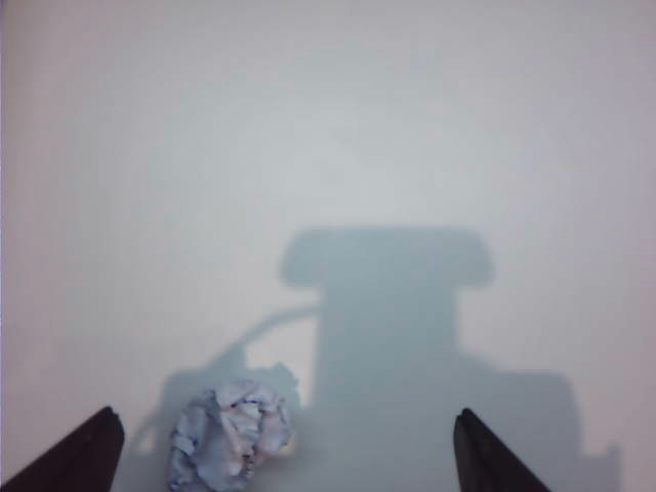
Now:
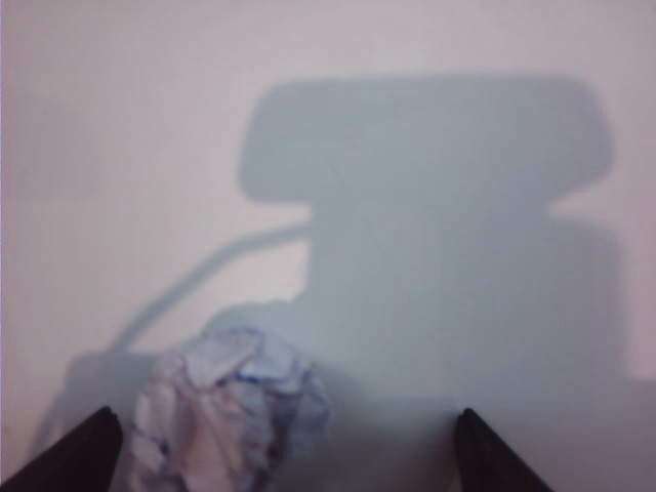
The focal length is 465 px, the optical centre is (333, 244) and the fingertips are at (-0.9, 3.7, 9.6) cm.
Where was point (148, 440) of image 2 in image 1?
[185, 438]
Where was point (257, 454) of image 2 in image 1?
[248, 447]
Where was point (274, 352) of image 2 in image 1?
[264, 390]
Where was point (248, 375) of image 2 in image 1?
[250, 399]
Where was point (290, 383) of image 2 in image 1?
[271, 407]
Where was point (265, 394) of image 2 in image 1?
[258, 411]
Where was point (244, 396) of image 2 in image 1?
[248, 410]
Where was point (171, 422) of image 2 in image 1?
[201, 428]
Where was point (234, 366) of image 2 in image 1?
[242, 396]
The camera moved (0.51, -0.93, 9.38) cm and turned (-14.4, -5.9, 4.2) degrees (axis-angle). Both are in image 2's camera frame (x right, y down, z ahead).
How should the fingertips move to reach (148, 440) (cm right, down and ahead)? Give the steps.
Same point in image 1: (185, 438)
Lens distortion: small
With the camera's turn undone = (185, 438) rotated by (14.4, 5.9, -4.2) degrees = (254, 316)
Shift in y = 316 - 440 = -124 px
Pixels from centre = 316 - 244 = 72 px
Depth = (focal length × move down - pixels from centre × move ahead) / shift = (465 × (-0.93) - 72 × 9.38) / (-124) = (-432.45 - 675.36) / (-124) = -1107.81 / (-124) = 8.9 cm
Right of the camera = (x - centre x) × depth / focal length = (148 - 333) × 8.9 / 465 = -3.5 cm
Down from the camera = (y - centre y) × depth / focal length = (440 - 244) × 8.9 / 465 = 3.8 cm
Offset = (right, down, depth) - fingertips = (-3.5, 3.8, 8.9) - (-0.9, 3.7, 9.6) = (-2.6, 0.1, -0.7) cm
If I closed now, would that point be between the fingertips? maybe
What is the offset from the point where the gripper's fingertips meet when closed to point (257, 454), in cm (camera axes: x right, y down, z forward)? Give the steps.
Same point in image 1: (248, 447)
Lens distortion: small
With the camera's turn undone = (248, 447) rotated by (14.4, 5.9, -4.2) degrees = (311, 321)
Shift in y = 321 - 454 = -133 px
Pixels from centre = 321 - 244 = 77 px
Depth = (focal length × move down - pixels from centre × move ahead) / shift = (465 × (-0.93) - 77 × 9.38) / (-133) = (-432.45 - 722.26) / (-133) = -1154.71 / (-133) = 8.7 cm
Right of the camera = (x - centre x) × depth / focal length = (257 - 333) × 8.7 / 465 = -1.4 cm
Down from the camera = (y - centre y) × depth / focal length = (454 - 244) × 8.7 / 465 = 3.9 cm
Offset = (right, down, depth) - fingertips = (-1.4, 3.9, 8.7) - (-0.9, 3.7, 9.6) = (-0.5, 0.2, -0.9) cm
If I closed now, would that point be between the fingertips? yes
